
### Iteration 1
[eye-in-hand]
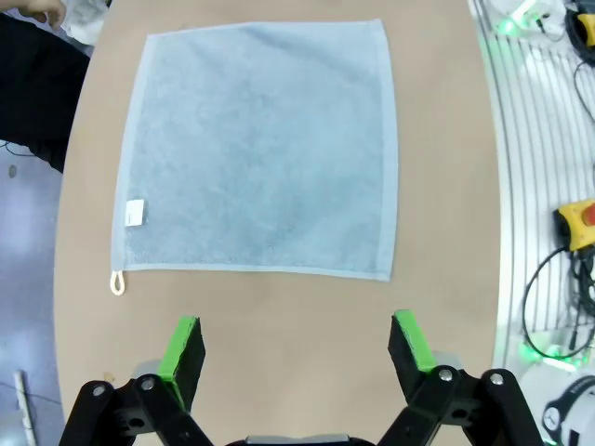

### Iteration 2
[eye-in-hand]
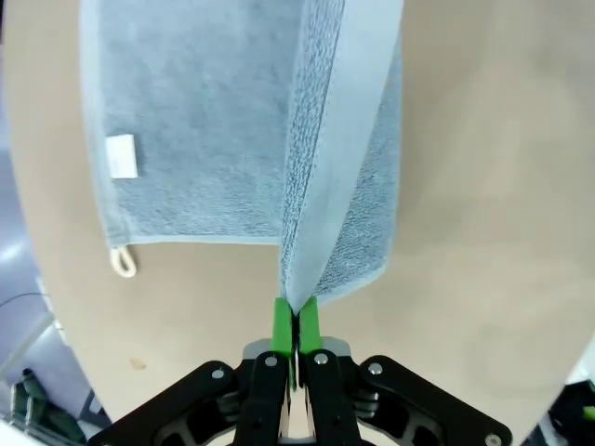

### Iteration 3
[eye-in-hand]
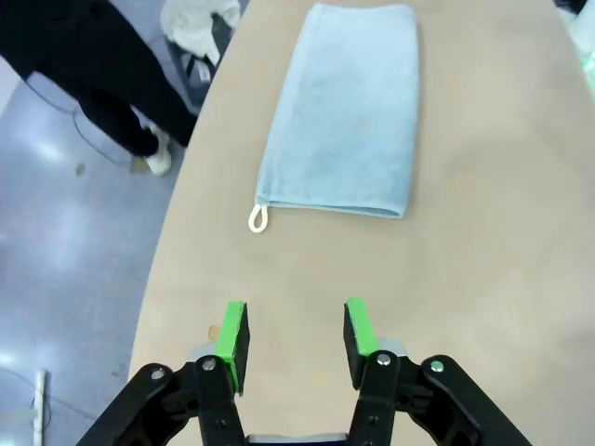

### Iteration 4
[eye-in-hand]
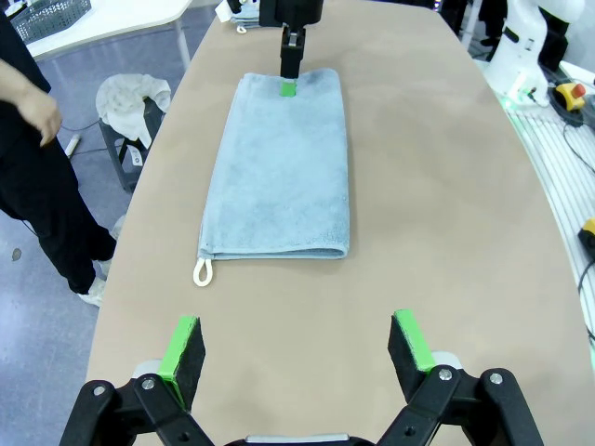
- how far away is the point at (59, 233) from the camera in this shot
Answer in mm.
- Approximately 857 millimeters.
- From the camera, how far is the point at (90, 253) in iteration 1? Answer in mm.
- Approximately 394 millimeters.
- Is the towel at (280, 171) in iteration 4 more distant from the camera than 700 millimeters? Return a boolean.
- False
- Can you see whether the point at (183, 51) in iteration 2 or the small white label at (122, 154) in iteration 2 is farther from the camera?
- The small white label at (122, 154) in iteration 2.
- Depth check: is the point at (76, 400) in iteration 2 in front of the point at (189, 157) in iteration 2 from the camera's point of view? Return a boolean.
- False
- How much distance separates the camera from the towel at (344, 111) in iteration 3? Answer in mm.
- Approximately 401 millimeters.
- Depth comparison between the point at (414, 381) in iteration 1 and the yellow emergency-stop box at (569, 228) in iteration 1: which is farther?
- The yellow emergency-stop box at (569, 228) in iteration 1.
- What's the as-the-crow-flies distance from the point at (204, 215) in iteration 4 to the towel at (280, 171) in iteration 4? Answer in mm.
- Approximately 112 millimeters.
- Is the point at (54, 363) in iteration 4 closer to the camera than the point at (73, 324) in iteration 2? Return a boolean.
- False
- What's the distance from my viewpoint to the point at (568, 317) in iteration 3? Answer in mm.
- Approximately 285 millimeters.
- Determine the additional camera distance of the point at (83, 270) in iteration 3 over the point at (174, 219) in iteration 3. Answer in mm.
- Approximately 1031 millimeters.
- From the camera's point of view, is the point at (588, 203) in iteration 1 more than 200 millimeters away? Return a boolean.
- True
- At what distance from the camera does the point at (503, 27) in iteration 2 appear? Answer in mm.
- Approximately 161 millimeters.
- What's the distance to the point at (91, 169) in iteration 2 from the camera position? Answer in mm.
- Approximately 230 millimeters.
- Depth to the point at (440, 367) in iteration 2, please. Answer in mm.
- Approximately 276 millimeters.
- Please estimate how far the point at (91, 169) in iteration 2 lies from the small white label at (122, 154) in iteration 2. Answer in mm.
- Approximately 36 millimeters.
